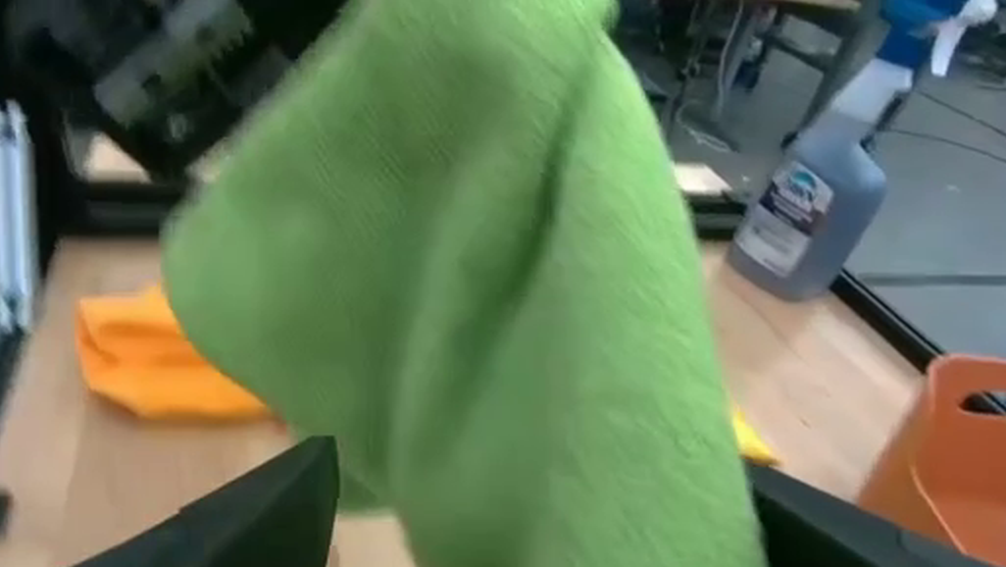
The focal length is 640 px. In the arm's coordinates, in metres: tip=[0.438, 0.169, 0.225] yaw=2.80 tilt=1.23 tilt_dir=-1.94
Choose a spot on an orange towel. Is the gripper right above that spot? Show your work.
Orange towel: at (144, 367)
Where the gripper would land: (523, 460)
Offset right in the image ≈ -0.192 m
Offset up in the image ≈ 0.220 m
Image right, in the arm's axes = (cos(yaw), sin(yaw)) = (cos(2.80), sin(2.80)) = (-0.942, 0.335)
Image up, in the arm's axes = (-sin(yaw), cos(yaw)) = (-0.335, -0.942)
Move = offset right × image right + offset up × image up = -0.192 × (-0.942, 0.335) + 0.220 × (-0.335, -0.942) = (0.107, -0.272) m
Target = tip + move = (0.438, 0.169) + (0.107, -0.272) = (0.545, -0.103) m
Length of the move = √(0.107² + (-0.272)²) = 0.292 m
Lined up (within 0.02 m)? 0.292 ≥ 0.02, so no
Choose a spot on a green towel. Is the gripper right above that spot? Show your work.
Green towel: at (430, 254)
Where the gripper would land: (523, 460)
Offset right in the image ≈ -0.019 m
Offset up in the image ≈ 0.017 m
Image right, in the arm's axes = (cos(yaw), sin(yaw)) = (cos(2.80), sin(2.80)) = (-0.942, 0.335)
Image up, in the arm's axes = (-sin(yaw), cos(yaw)) = (-0.335, -0.942)
Move = offset right × image right + offset up × image up = -0.019 × (-0.942, 0.335) + 0.017 × (-0.335, -0.942) = (0.012, -0.022) m
Target = tip + move = (0.438, 0.169) + (0.012, -0.022) = (0.450, 0.147) m
Length of the move = √(0.012² + (-0.022)²) = 0.025 m
Lined up (within 0.02 m)? 0.025 ≥ 0.02, so no
